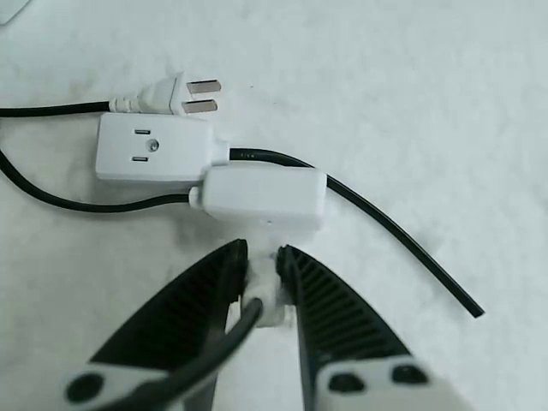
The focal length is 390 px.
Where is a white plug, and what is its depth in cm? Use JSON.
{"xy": [244, 193], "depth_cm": 15.0}
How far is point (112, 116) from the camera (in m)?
0.164
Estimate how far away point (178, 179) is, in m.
0.159
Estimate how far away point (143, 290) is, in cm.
16.9
